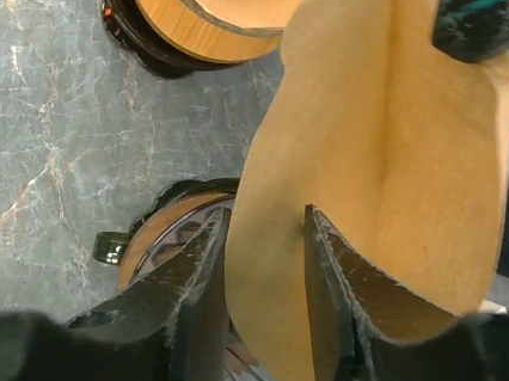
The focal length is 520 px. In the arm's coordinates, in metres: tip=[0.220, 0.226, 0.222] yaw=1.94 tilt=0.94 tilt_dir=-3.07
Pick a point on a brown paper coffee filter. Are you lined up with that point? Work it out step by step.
Brown paper coffee filter: pixel (382, 142)
Going straight down, the gripper lands at: (268, 219)
Offset right in the picture ≈ 0.029 m
Offset up in the picture ≈ 0.022 m
Picture right, in the arm's axes = (cos(yaw), sin(yaw)) = (cos(1.94), sin(1.94)) = (-0.361, 0.933)
Picture up, in the arm's axes = (-sin(yaw), cos(yaw)) = (-0.933, -0.361)
Move = offset right × picture right + offset up × picture up = 0.029 × (-0.361, 0.933) + 0.022 × (-0.933, -0.361) = (-0.031, 0.019) m
Goal = tip + move = (0.220, 0.226) + (-0.031, 0.019) = (0.189, 0.245) m
Length of the move = √((-0.031)² + 0.019²) = 0.036 m
Lined up (within 0.02 m)? 0.036 ≥ 0.02, so no
